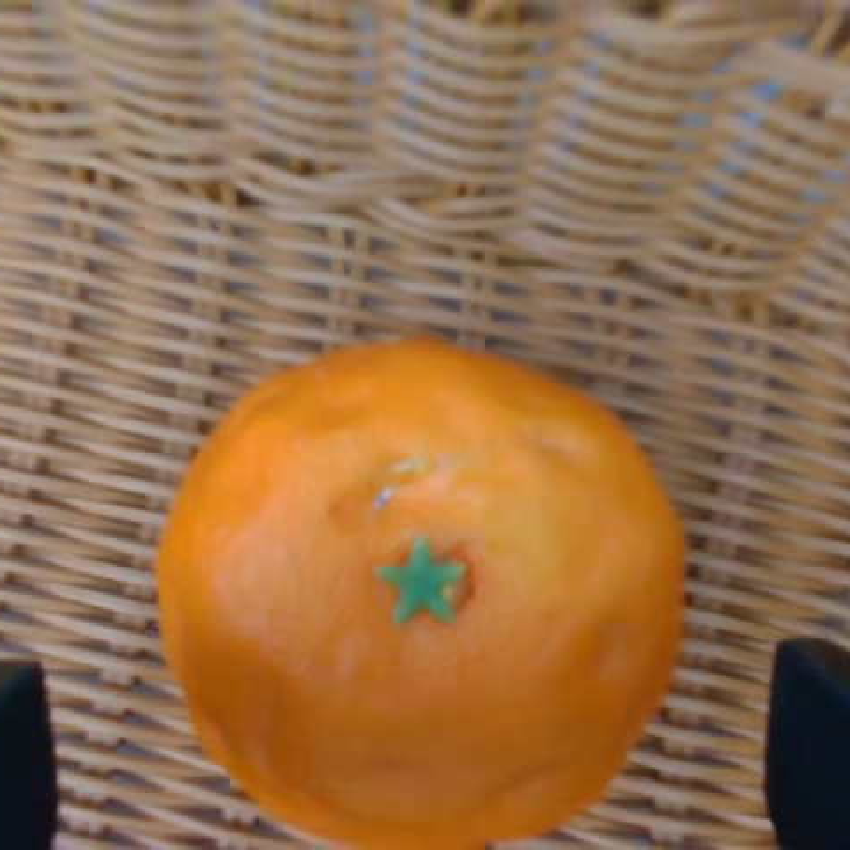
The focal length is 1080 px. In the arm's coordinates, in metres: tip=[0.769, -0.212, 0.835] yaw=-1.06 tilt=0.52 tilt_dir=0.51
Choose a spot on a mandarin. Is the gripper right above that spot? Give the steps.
Mandarin: pixel (425, 594)
Where the gripper would land: (391, 684)
Gap right in the image ≈ 0.005 m
Gap up in the image ≈ 0.011 m
Image right, in the arm's axes = (cos(yaw), sin(yaw)) = (cos(-1.06), sin(-1.06)) = (0.489, -0.872)
Image up, in the arm's axes = (-sin(yaw), cos(yaw)) = (0.872, 0.489)
Move = gap right × image right + gap up × image up = 0.005 × (0.489, -0.872) + 0.011 × (0.872, 0.489) = (0.012, 0.001) m
Target = tip + move = (0.769, -0.212) + (0.012, 0.001) = (0.781, -0.211) m
Distance to move = √(0.012² + 0.001²) = 0.012 m
Lined up (within 0.02 m)? 0.012 < 0.02, so yes
